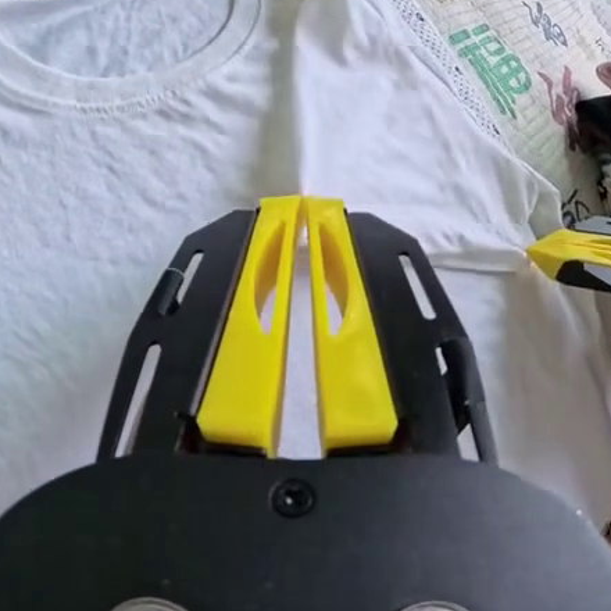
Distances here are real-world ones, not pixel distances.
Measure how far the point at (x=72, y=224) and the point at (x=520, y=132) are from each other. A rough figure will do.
39 cm.
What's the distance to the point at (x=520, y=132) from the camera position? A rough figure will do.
33 cm.
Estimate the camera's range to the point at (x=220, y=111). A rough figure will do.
21 cm.
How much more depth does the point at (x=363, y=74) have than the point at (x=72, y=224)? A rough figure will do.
6 cm.
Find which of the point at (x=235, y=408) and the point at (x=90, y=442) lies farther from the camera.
The point at (x=90, y=442).
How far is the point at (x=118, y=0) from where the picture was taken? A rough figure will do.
18 cm.
